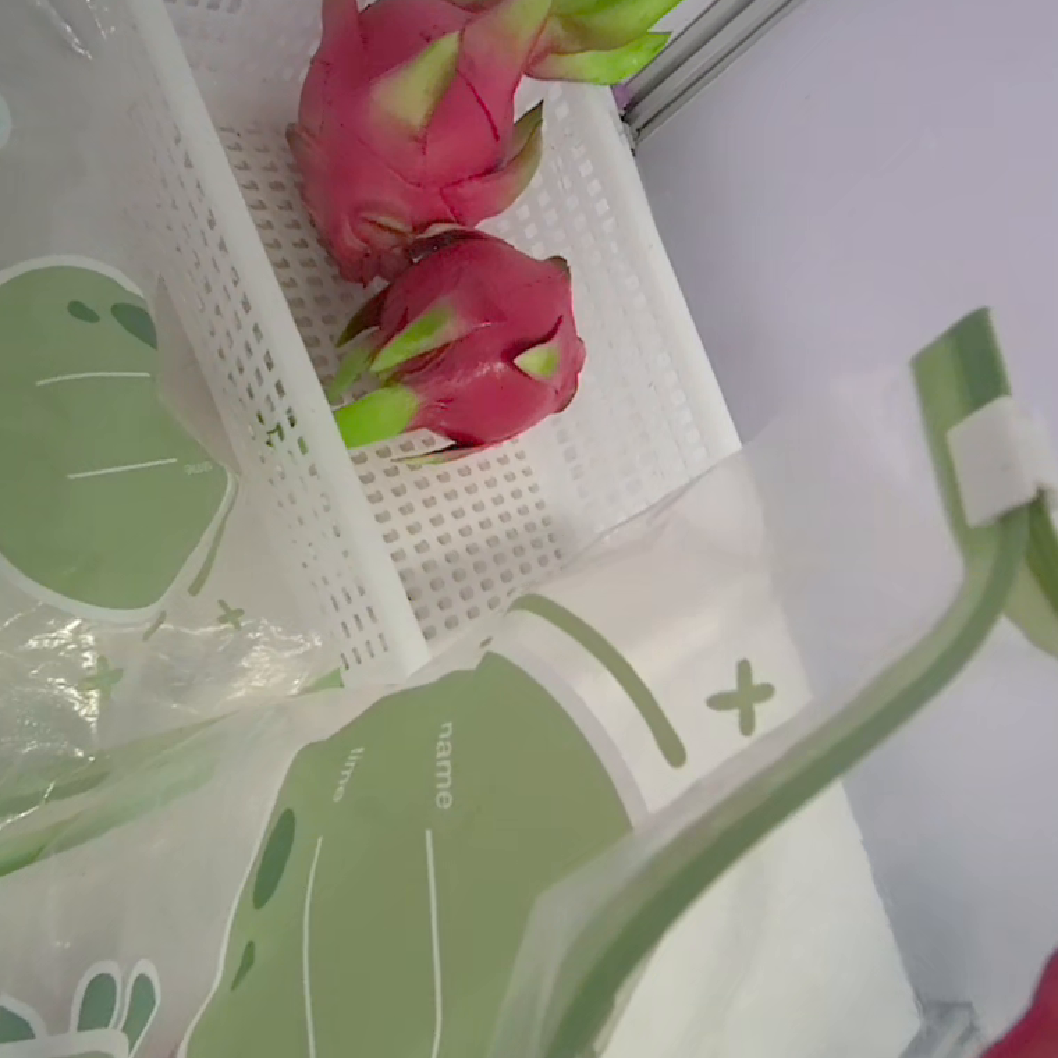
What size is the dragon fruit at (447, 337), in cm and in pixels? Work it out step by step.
Physical size ≈ 10.8 cm
Endpoints: (341, 339), (579, 336)
Apparent size = √((579 − 341)² + (339 − 336)²) = 238 px
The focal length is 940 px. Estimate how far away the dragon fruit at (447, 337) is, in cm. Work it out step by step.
Depth = focal length × physical size / apparent size = 940 × 10.8 / 238 = 42.7 cm
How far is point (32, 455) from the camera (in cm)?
25.8
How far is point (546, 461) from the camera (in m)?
0.540
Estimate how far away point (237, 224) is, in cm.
31.4
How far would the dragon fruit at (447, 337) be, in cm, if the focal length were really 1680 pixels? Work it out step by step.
Depth = focal length × physical size / apparent size = 1680 × 10.8 / 238 = 76.2 cm
